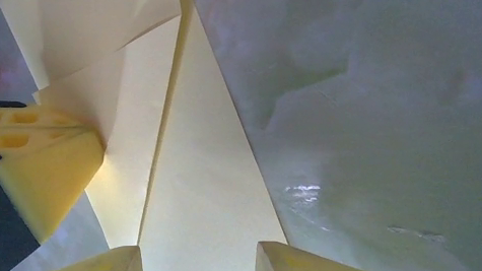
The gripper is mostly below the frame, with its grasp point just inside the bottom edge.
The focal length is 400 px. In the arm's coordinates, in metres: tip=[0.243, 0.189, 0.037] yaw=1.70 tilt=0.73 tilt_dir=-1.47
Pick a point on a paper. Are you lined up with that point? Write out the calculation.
Paper: pixel (199, 200)
Where the gripper would land if it went straight down: (261, 208)
Error right in the image ≈ -0.023 m
Error up in the image ≈ -0.007 m (measured in the arm's xy plane; from this camera angle, the point appears above the landing spot)
Image right, in the arm's axes = (cos(yaw), sin(yaw)) = (cos(1.70), sin(1.70)) = (-0.129, 0.992)
Image up, in the arm's axes = (-sin(yaw), cos(yaw)) = (-0.992, -0.129)
Move = error right × image right + error up × image up = -0.023 × (-0.129, 0.992) + (-0.007) × (-0.992, -0.129) = (0.010, -0.022) m
New position = tip + move = (0.243, 0.189) + (0.010, -0.022) = (0.253, 0.167) m
Distance to move = √(0.010² + (-0.022)²) = 0.024 m
Lined up (within 0.02 m)? 0.024 ≥ 0.02, so no
